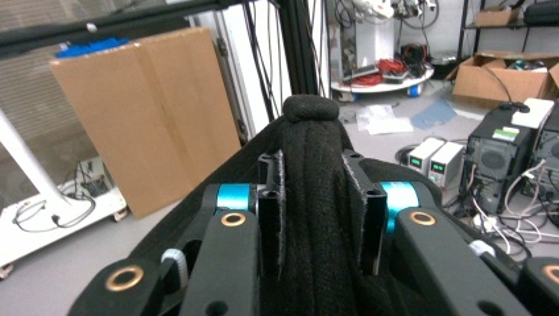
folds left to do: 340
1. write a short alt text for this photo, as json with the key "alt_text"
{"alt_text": "a robot gripper holding dark fabric in a cluttered lab"}
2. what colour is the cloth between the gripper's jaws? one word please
black
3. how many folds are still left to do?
340 folds
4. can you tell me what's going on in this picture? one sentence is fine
a robot gripper is pinching a piece of black fabric, with cardboard boxes, cables and electronic equipment around the room behind it.
5. Compared to the point at (472, 102), how much farther from the lens is the point at (421, 25) (m)? No need to be exact.
approx. 0.6 m
6. which one is more distant the point at (25, 181) or the point at (356, 38)
the point at (356, 38)
7. how far away is the point at (128, 73) from the point seen at (310, 109)
I need it in m. No need to be exact.
approx. 1.5 m
8. In terms of distance from the camera, does the point at (83, 49) exceed the point seen at (310, 109)? Yes or no?
yes
